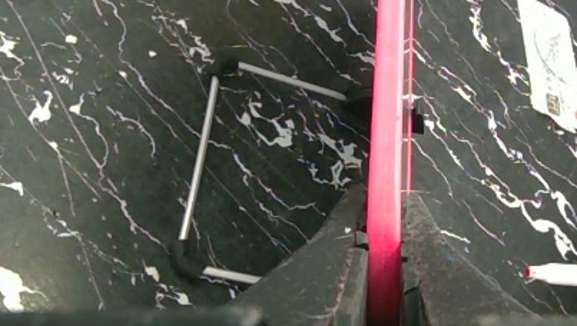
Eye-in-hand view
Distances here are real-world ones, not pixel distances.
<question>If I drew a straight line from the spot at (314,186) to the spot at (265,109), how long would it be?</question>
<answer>6.4 centimeters</answer>
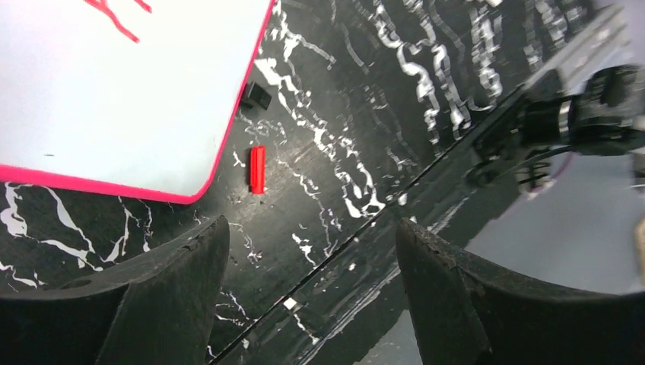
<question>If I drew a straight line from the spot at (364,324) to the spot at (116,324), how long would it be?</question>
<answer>33.3 centimeters</answer>
